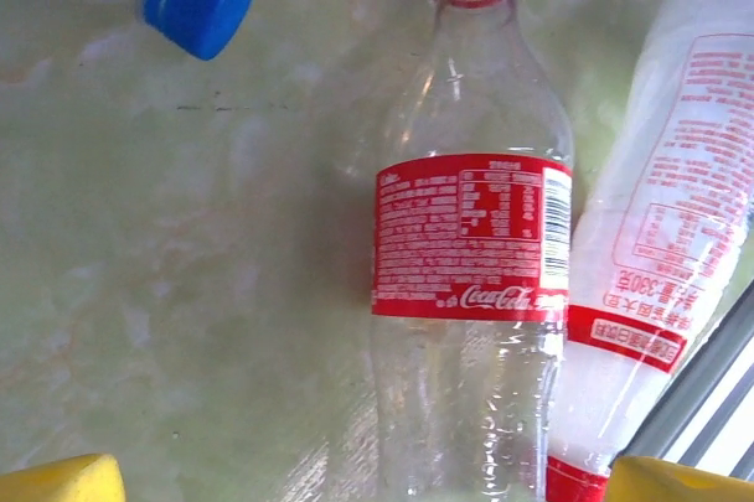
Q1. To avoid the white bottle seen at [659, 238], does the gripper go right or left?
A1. left

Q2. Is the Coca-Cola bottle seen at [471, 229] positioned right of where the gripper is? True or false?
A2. True.

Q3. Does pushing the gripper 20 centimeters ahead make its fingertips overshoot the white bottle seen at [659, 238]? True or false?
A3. True.

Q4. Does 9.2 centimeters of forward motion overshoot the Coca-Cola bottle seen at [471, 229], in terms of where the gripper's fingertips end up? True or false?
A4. True.

